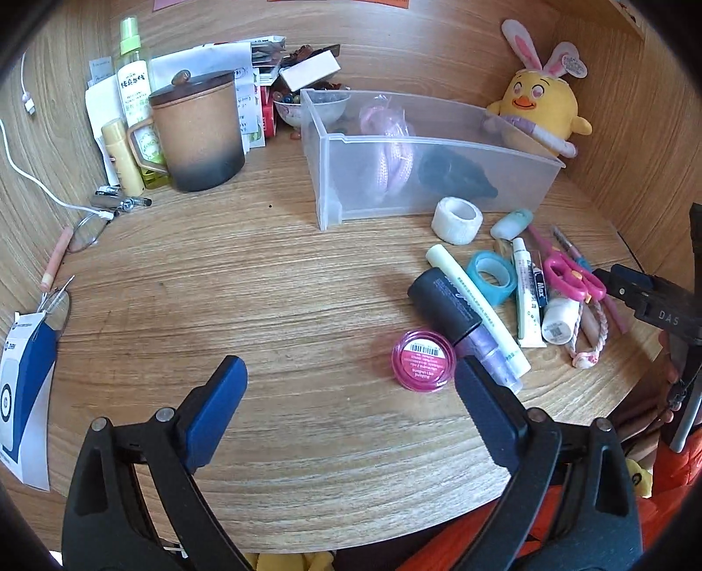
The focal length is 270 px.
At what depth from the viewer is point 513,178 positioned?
20.8 centimetres

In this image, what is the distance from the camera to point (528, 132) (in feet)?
0.976

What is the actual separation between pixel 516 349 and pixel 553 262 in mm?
85

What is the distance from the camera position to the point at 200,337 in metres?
0.145

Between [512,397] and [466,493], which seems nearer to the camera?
[512,397]

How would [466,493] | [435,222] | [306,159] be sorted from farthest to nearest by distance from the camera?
[306,159] > [435,222] > [466,493]

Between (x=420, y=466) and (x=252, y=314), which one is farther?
(x=252, y=314)

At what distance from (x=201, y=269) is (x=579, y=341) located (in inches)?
11.86

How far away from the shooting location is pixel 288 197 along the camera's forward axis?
0.235 m

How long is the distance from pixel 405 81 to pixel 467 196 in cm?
29.1

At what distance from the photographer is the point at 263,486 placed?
9.8cm

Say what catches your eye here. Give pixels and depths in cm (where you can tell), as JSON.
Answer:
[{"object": "yellow plush chick", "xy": [539, 105], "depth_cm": 27.6}, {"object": "clear plastic bin", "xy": [421, 184]}, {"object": "black-and-purple tube", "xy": [456, 320], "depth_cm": 13.8}, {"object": "white cable", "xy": [39, 184]}, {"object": "brown lidded mug", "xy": [197, 131], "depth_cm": 18.7}, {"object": "pink round jar", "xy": [423, 360], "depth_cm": 13.4}]

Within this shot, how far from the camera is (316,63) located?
0.259 metres

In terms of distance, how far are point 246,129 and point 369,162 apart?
211mm

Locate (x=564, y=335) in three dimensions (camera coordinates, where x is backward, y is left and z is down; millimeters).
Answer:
(-140, -147, 36)

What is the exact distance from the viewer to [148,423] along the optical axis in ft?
0.184

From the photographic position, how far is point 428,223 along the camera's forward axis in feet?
0.736

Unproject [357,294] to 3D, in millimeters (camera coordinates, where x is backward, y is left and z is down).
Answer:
(-173, -5, 7)
